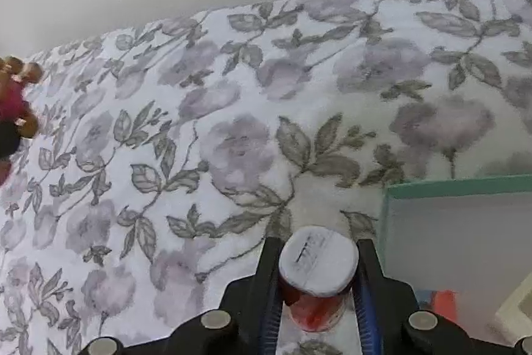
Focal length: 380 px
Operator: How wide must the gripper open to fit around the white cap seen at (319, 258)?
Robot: approximately 21 millimeters
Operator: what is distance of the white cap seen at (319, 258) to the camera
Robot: approximately 99 millimeters
